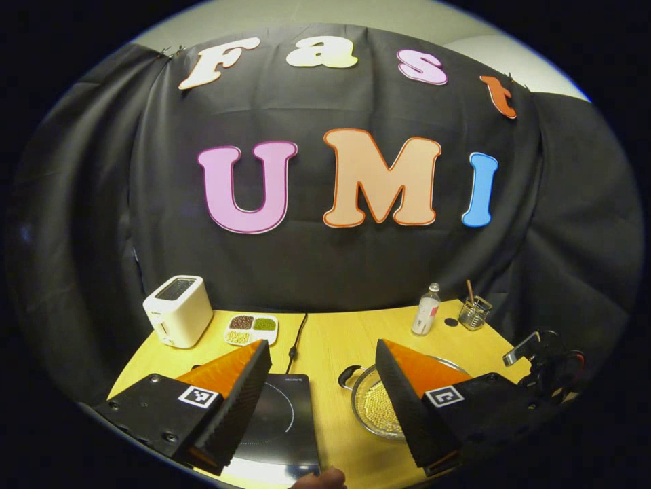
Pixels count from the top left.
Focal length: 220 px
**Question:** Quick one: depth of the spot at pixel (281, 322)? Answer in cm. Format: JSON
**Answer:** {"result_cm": 59.3}

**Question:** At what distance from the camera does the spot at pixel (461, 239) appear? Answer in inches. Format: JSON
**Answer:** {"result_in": 24.9}

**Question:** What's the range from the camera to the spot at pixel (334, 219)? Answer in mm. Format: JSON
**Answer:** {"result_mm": 567}

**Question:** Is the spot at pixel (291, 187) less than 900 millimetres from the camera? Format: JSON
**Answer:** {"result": true}

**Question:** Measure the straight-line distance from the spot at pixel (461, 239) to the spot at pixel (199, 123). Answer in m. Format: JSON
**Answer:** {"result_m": 0.922}

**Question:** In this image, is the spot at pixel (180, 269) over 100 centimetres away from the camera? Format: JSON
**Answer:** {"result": false}

